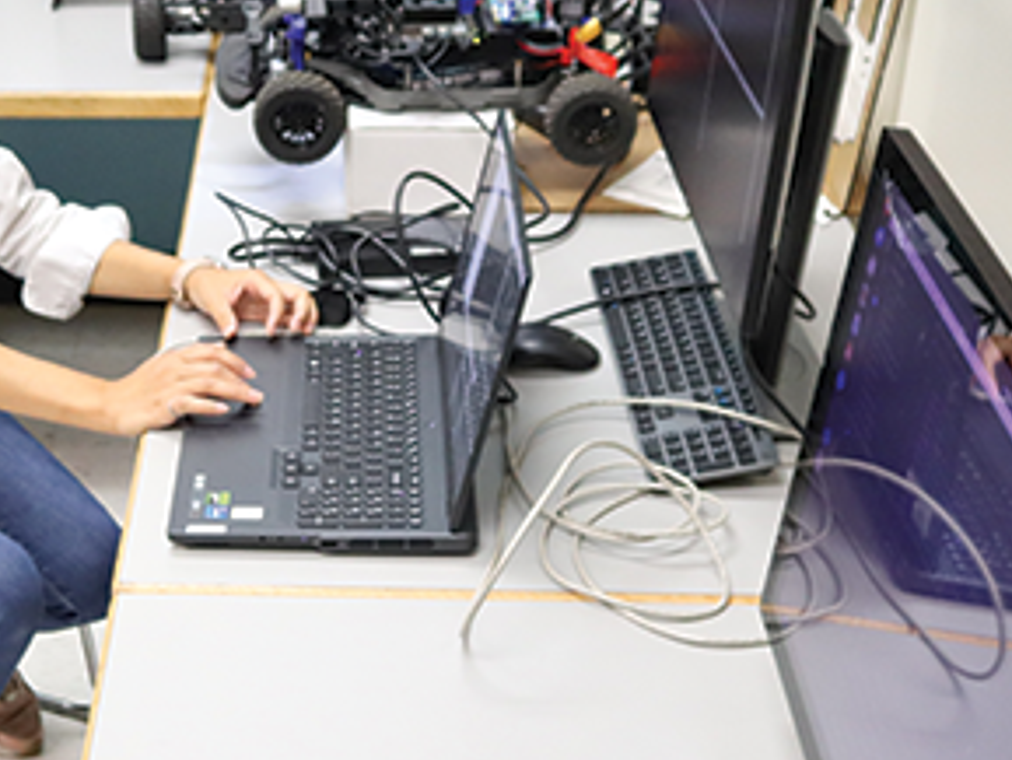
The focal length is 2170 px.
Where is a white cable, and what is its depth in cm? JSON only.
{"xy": [607, 502], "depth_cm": 165.4}
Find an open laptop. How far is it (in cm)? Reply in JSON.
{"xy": [369, 415], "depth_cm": 175.4}
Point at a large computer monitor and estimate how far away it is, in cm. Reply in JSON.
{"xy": [740, 75], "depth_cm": 166.1}
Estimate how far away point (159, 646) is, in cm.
152.8
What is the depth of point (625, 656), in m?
1.507
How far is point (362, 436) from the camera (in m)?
1.721
